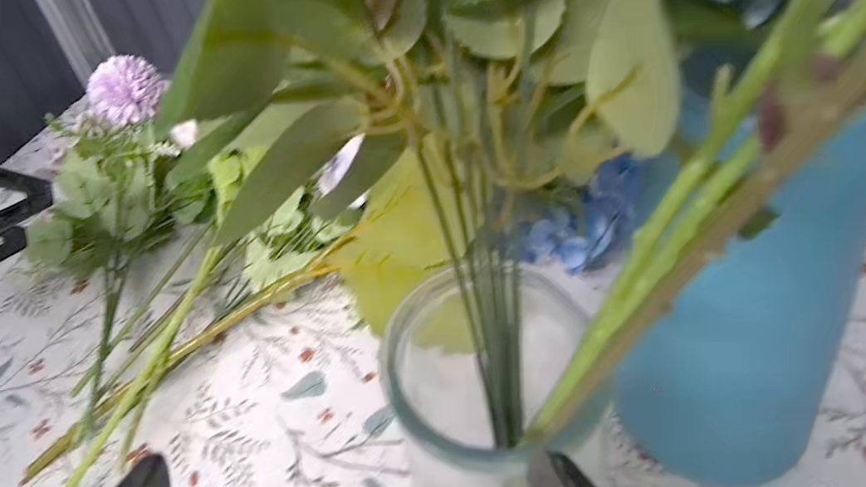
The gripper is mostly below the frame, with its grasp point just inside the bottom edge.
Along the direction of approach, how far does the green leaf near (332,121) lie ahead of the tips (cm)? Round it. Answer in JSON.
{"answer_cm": 8}

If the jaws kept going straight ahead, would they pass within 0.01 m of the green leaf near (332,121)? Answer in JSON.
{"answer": false}

